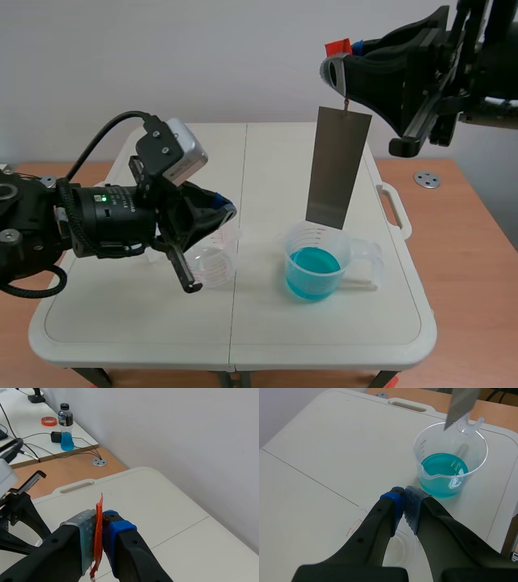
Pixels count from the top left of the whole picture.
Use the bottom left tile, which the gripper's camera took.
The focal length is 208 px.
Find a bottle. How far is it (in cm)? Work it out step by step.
Position in the image: (66, 428)
Edges: (64, 403), (68, 451)
Size in the image = √((68 − 64)² + (451 − 403)²) = 48 px
Real size ≈ 22.9 cm
Distance = focal length × real size ÷ size in the image = 208 × 22.9 ÷ 48 = 99.2 cm
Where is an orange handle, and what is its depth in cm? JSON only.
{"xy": [99, 533], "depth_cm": 12.0}
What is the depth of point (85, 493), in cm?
57.5
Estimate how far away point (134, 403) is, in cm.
84.2
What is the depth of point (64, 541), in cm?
8.9
